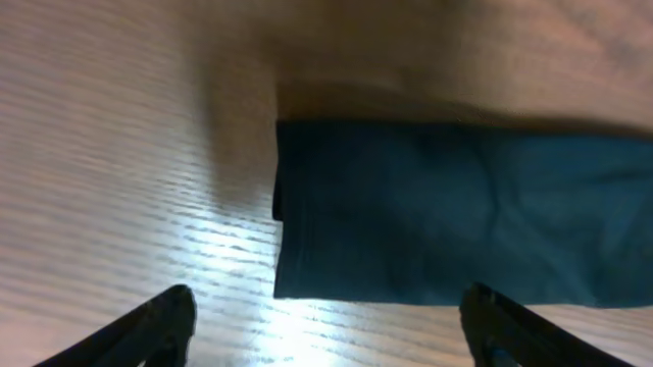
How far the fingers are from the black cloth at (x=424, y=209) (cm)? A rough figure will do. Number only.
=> 8
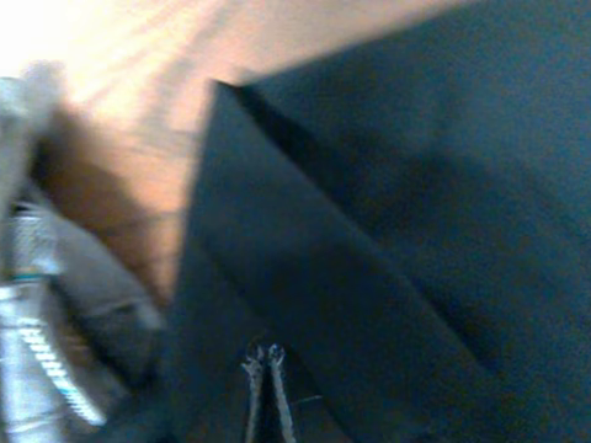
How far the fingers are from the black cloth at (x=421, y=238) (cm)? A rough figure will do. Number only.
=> 6
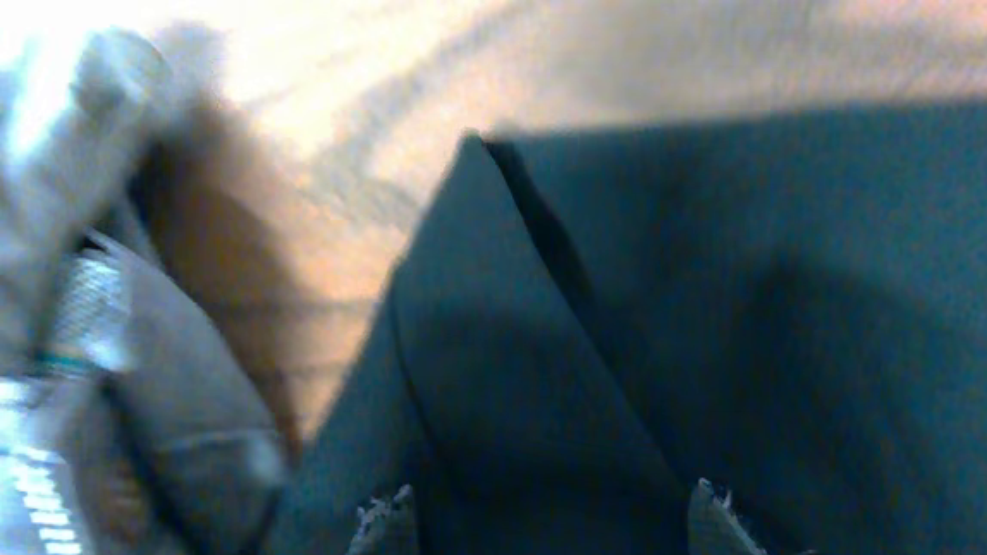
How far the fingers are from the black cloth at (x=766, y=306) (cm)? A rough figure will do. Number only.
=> 6
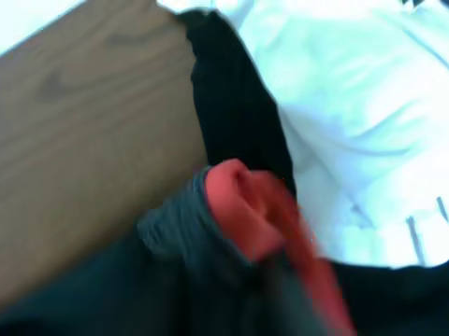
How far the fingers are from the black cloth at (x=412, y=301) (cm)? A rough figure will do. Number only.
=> 11
